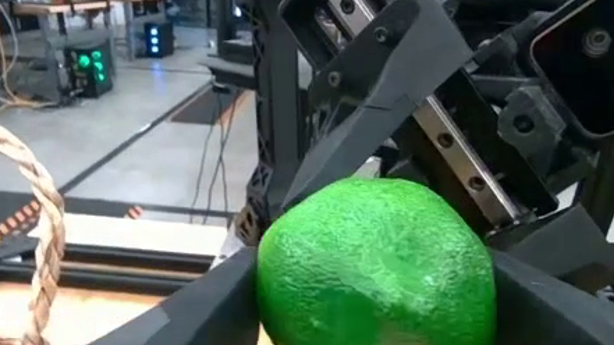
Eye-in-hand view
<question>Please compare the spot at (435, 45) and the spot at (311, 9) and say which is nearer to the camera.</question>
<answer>The spot at (435, 45).</answer>
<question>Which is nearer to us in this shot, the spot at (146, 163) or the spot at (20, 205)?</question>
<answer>The spot at (20, 205).</answer>
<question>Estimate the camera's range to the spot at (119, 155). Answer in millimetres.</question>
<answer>3243 millimeters.</answer>
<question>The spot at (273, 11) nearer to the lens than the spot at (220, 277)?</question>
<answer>No.</answer>
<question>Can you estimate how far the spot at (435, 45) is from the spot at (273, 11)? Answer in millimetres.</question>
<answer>347 millimeters.</answer>
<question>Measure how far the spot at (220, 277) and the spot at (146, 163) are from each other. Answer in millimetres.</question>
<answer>3238 millimeters.</answer>
